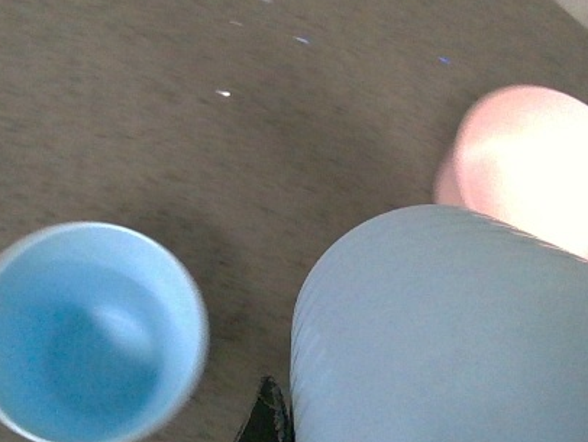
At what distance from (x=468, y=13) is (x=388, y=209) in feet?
0.562

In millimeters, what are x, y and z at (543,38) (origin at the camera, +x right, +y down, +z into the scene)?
(174, -127, 427)

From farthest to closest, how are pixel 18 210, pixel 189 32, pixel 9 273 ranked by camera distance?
pixel 189 32
pixel 18 210
pixel 9 273

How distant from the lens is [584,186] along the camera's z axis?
0.353m

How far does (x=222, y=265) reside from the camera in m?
0.288

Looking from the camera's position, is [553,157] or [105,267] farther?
[553,157]

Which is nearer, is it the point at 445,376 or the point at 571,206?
the point at 445,376

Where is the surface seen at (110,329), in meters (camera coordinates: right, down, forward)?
(-0.082, 0.049, 0.250)

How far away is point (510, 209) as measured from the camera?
0.356m

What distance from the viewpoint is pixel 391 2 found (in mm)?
398

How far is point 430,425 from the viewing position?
0.204ft

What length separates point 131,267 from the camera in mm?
208

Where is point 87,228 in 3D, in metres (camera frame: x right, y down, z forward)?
(-0.067, 0.002, 0.181)

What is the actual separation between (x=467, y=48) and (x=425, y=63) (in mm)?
37

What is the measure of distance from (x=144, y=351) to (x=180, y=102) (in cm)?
14.2

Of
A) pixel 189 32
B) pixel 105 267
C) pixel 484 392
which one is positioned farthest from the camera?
pixel 189 32

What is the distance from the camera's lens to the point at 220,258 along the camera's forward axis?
0.289 m

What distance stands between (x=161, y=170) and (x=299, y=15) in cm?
14.3

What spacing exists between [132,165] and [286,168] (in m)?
0.083

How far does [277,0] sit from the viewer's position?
36.9 centimetres

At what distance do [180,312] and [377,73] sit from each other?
9.00 inches

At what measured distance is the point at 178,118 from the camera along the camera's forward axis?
0.315 metres

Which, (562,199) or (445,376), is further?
(562,199)
